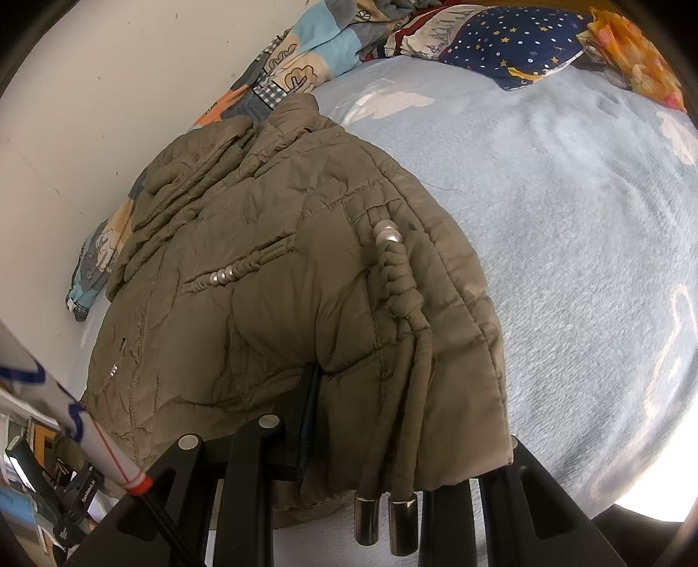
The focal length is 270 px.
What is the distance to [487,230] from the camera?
0.432 feet

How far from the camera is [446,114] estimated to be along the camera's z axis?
0.708 feet

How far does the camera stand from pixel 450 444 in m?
0.06

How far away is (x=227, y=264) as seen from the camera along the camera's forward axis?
7.11 inches

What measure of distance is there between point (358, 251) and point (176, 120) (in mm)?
1268

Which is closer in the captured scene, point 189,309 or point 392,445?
point 392,445

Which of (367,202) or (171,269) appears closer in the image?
(367,202)

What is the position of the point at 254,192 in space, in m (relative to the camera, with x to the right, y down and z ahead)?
(-0.083, -0.099, 0.223)

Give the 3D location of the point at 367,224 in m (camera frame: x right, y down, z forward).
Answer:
(0.011, -0.037, 0.125)

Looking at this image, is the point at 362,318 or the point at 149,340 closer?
the point at 362,318

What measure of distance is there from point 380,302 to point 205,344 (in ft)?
0.37

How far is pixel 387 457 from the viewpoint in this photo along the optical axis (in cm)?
6.9

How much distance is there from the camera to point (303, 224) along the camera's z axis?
0.498ft

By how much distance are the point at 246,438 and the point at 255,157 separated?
12.37 inches

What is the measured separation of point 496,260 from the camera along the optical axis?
12.2 cm

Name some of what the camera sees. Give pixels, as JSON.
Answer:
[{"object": "navy star-print pillow", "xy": [515, 44]}]

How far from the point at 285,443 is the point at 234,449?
0.049 feet

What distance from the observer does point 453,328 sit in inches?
3.26
